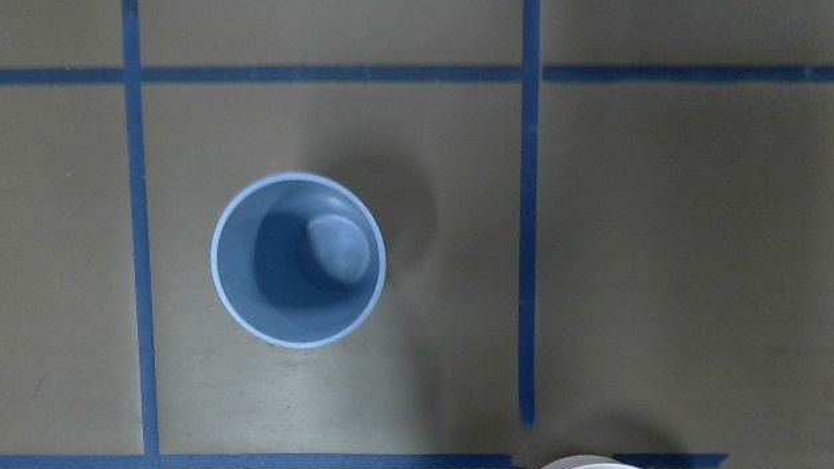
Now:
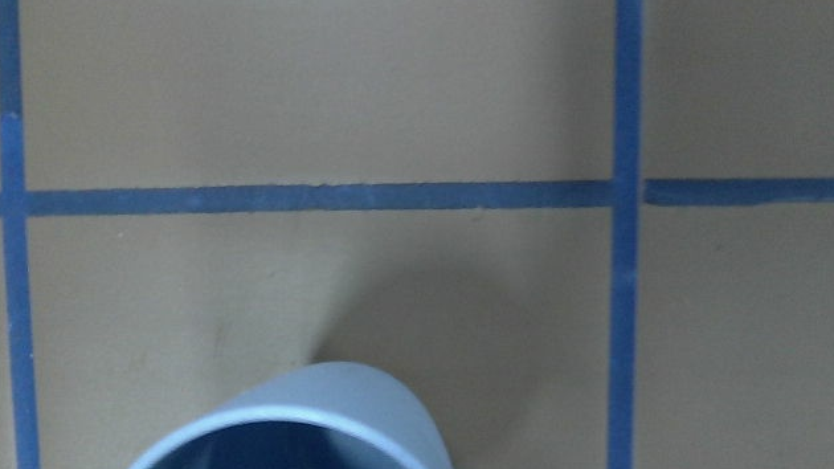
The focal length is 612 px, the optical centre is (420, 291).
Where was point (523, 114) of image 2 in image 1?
[466, 21]
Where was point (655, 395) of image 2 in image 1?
[548, 205]
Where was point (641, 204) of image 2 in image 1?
[540, 81]
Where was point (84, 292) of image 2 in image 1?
[178, 134]
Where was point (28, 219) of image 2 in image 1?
[142, 85]
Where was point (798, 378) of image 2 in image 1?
[637, 195]
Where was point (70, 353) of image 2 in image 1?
[169, 175]
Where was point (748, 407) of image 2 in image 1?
[606, 213]
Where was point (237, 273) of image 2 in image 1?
[280, 123]
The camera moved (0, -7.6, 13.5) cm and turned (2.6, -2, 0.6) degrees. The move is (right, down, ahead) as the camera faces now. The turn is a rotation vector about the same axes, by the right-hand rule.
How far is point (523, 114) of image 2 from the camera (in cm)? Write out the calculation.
Same point in image 1: (466, 21)
Lens distortion: small
With the camera's turn undone = (466, 21) rotated by (-2.6, 2, -0.6) degrees = (484, 52)
Shift in y = 52 - 114 = -62 px
Pixels from centre = 52 - 291 = -239 px
Depth = (focal length * move down - pixels from centre * move ahead) / shift = (612 * (-7.6) - (-239) * 13.5) / (-62) = (-4651.2 - (-3226.5)) / (-62) = -1424.7 / (-62) = 23.0 cm
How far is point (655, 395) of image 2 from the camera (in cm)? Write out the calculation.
Same point in image 1: (548, 205)
Lens distortion: small
With the camera's turn undone = (548, 205) rotated by (-2.6, 2, -0.6) degrees = (569, 231)
Shift in y = 231 - 395 = -164 px
Pixels from centre = 231 - 291 = -60 px
Depth = (focal length * move down - pixels from centre * move ahead) / shift = (612 * (-7.6) - (-60) * 13.5) / (-164) = (-4651.2 - (-810)) / (-164) = -3841.2 / (-164) = 23.4 cm
